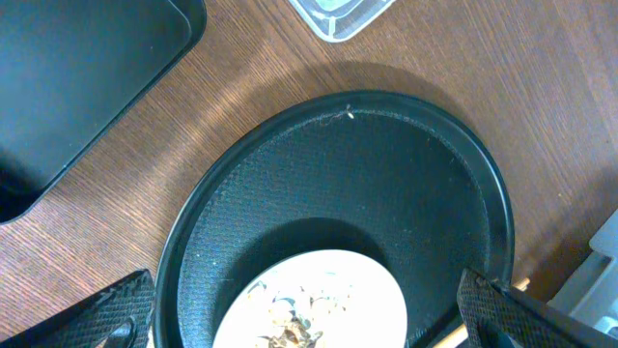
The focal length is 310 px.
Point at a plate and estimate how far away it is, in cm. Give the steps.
Location: (319, 300)
Endpoints: (236, 298), (403, 298)
Apparent size = 403 - 236 = 167 px
Real size: about 15.8 cm
Distance = focal length * real size / apparent size = 310 * 15.8 / 167 = 29.3 cm
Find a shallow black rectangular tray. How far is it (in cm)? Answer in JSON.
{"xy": [78, 78], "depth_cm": 20.9}
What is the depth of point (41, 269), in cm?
22.3
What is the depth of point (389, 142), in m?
0.29
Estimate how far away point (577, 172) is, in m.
0.40
